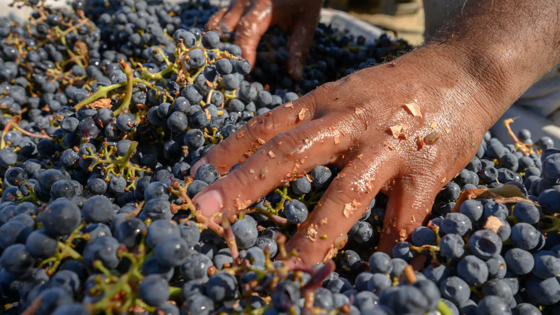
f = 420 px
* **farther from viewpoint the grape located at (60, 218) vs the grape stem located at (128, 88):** the grape stem
